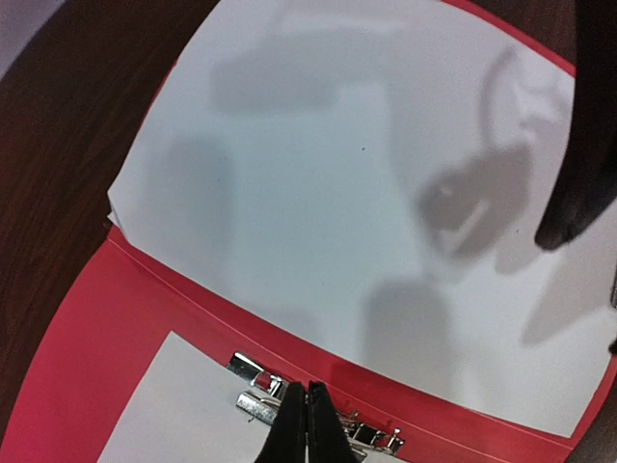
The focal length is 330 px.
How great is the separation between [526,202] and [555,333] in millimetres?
75

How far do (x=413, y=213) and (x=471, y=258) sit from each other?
39mm

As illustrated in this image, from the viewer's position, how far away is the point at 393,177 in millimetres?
167

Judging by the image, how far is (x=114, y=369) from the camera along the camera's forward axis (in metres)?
0.161

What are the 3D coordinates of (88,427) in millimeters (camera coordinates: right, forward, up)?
(-141, 153, -131)

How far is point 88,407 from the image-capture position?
0.156m

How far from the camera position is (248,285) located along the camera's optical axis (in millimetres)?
163

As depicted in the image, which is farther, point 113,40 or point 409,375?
point 113,40

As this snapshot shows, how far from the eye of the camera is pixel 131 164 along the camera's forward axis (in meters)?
0.188

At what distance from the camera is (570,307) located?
0.137 m

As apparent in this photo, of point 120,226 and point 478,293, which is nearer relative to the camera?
point 478,293

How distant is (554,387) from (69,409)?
0.982 ft

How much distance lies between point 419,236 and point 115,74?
0.252 metres

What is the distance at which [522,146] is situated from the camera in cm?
16.0

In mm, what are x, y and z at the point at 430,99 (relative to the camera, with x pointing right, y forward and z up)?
(73, 174, 74)

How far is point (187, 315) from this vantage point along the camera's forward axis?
0.164 meters

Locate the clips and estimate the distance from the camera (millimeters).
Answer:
(253, 385), 151 millimeters

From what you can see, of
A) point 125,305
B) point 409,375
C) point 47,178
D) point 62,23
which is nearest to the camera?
point 409,375
